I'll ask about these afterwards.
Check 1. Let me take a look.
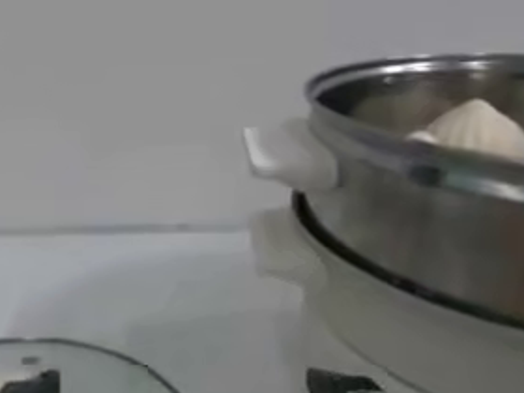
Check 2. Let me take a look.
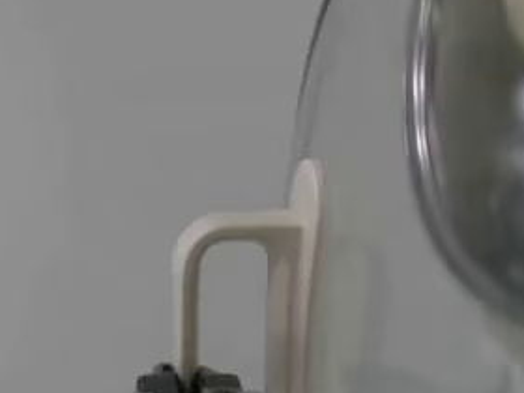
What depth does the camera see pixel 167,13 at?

51.0 centimeters

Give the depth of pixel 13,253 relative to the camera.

52.3 centimeters

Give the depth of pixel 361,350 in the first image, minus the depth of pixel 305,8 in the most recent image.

-17.9 centimeters

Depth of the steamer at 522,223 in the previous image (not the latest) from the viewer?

27.1 centimeters

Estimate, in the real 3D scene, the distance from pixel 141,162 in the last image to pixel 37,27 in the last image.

14.0 centimeters

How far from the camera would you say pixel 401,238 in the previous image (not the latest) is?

30.6 centimeters

